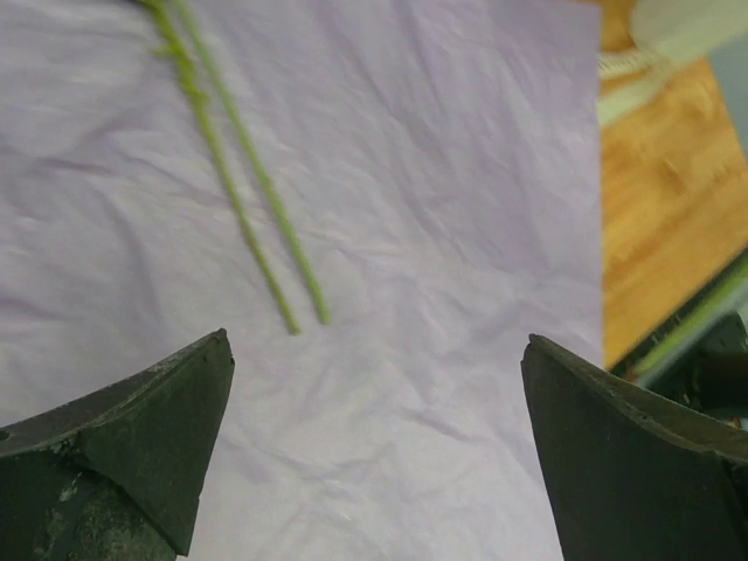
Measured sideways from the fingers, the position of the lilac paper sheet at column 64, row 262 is 14.8 cm to the left.
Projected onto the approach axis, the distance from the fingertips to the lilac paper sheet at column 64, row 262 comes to 7.6 cm.
